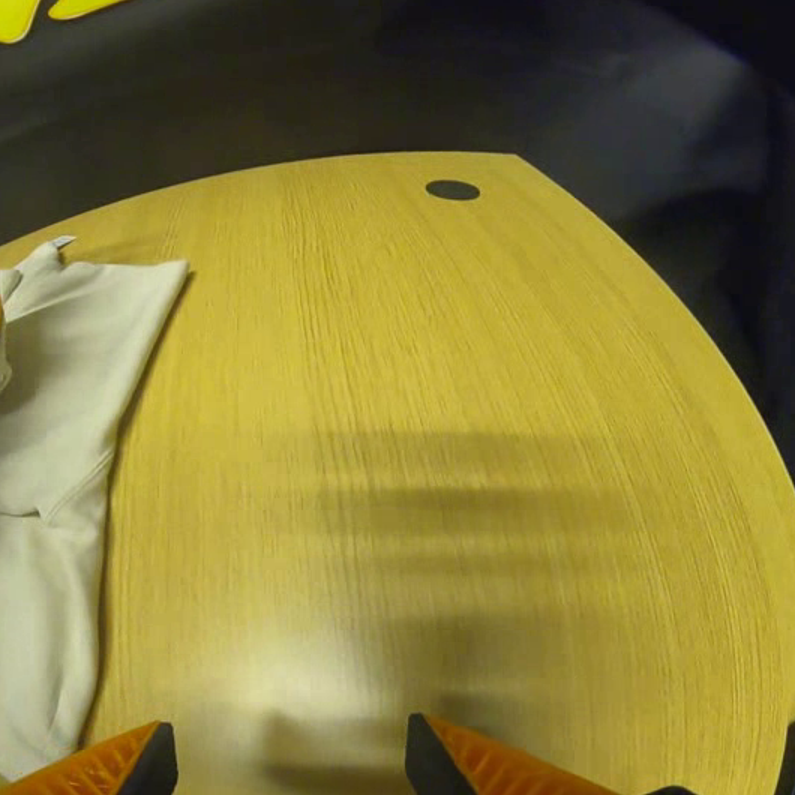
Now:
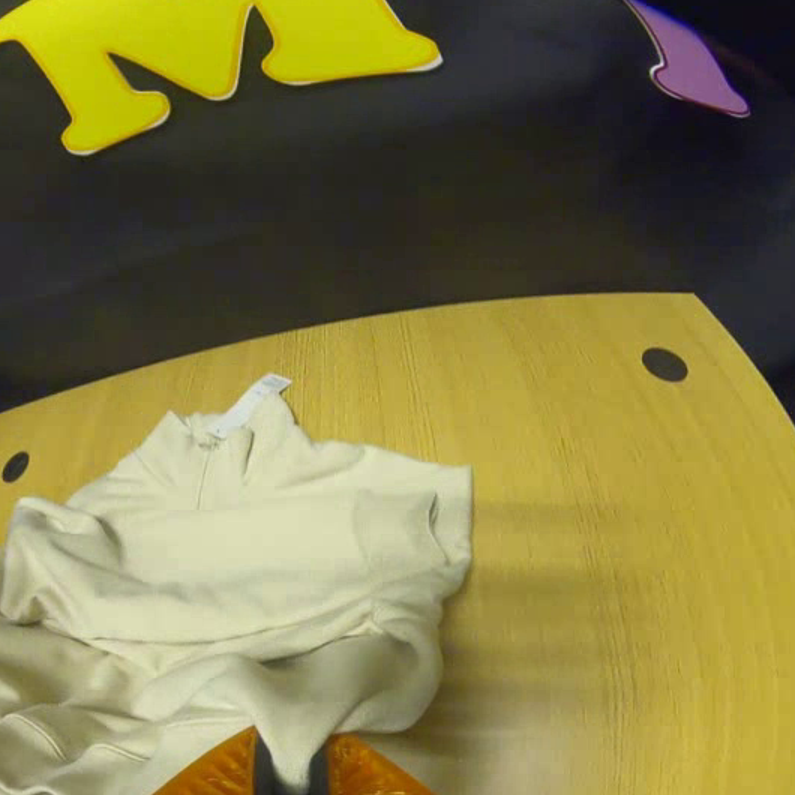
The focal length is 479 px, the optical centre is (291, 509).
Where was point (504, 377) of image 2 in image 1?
[262, 208]
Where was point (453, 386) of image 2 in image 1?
[208, 220]
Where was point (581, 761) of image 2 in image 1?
[268, 557]
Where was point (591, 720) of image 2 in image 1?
[283, 500]
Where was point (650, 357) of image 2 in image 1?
[436, 186]
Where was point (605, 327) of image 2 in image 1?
[394, 171]
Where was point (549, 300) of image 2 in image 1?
[344, 158]
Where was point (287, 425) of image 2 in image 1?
[49, 263]
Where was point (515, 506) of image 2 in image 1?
[226, 293]
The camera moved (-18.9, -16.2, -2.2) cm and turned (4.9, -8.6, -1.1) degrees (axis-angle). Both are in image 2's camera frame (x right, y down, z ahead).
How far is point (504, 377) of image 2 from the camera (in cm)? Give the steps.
Match in image 1: (262, 208)
Lens distortion: too large to triangulate
Depth ~ 46.4 cm
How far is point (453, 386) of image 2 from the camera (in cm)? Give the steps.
Match in image 1: (208, 220)
Lens distortion: too large to triangulate
Depth ~ 47.6 cm
